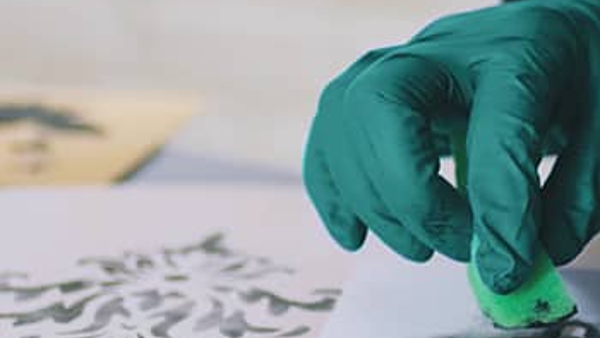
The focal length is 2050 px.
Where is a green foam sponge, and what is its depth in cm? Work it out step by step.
Position in the image: (530, 294)
Endpoints: (451, 134), (542, 325)
Size in the image = √((542 - 451)² + (325 - 134)²) = 212 px
True size ≈ 6.8 cm
Distance from the camera = focal length × true size / size in the image = 2050 × 6.8 / 212 = 65.8 cm
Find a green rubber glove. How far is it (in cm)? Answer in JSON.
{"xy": [511, 120], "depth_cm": 65.5}
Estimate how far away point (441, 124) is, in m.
0.709
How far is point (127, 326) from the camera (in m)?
0.713
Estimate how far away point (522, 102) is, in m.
0.664
